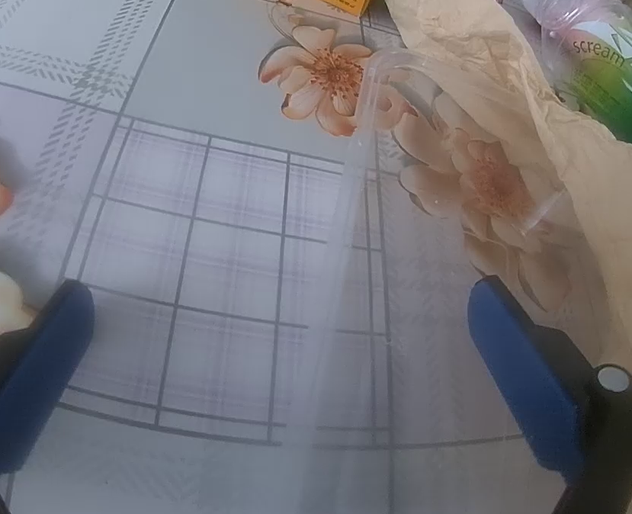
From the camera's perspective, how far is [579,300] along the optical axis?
0.175 m

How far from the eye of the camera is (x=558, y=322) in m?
0.166

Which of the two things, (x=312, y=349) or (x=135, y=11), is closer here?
(x=312, y=349)

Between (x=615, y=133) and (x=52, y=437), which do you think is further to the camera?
(x=615, y=133)

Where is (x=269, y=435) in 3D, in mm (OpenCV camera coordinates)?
(-11, 48, 118)

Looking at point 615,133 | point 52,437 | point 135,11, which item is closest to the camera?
point 52,437

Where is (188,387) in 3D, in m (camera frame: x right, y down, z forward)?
(-0.032, 0.035, 0.118)

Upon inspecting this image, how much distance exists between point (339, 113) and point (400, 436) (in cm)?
12.5

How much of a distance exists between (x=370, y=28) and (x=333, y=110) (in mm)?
74

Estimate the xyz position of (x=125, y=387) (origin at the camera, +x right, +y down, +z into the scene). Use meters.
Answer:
(-0.048, 0.036, 0.112)

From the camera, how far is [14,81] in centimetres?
13.9

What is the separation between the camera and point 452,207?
0.177 meters

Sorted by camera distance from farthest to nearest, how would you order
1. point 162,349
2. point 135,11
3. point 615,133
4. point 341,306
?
1. point 615,133
2. point 135,11
3. point 341,306
4. point 162,349

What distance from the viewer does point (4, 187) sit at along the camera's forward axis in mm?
121

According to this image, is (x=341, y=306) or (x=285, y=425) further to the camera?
(x=341, y=306)

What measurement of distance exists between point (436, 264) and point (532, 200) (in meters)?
0.069

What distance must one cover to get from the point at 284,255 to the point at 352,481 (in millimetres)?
72

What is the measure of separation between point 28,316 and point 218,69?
0.121 metres

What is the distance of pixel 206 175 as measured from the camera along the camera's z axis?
5.91 inches

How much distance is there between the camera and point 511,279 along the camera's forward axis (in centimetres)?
16.9

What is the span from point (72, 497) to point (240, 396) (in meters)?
0.053

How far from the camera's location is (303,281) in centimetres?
14.4

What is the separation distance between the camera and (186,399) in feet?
0.380
